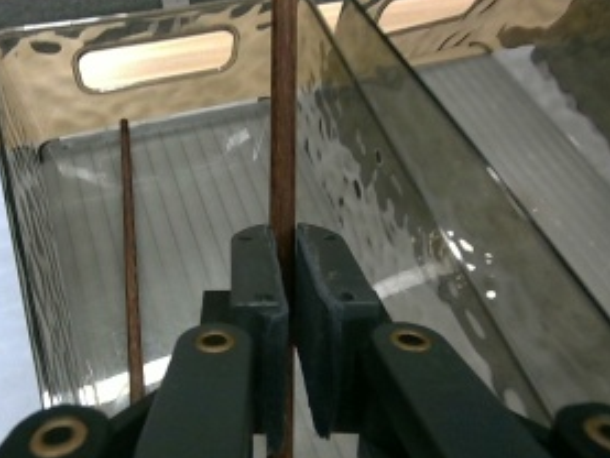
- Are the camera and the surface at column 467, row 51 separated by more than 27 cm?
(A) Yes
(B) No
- (A) Yes
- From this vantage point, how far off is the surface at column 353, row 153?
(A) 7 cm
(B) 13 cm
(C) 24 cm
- (C) 24 cm
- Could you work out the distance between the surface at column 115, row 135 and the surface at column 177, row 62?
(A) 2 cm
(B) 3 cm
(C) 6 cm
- (C) 6 cm
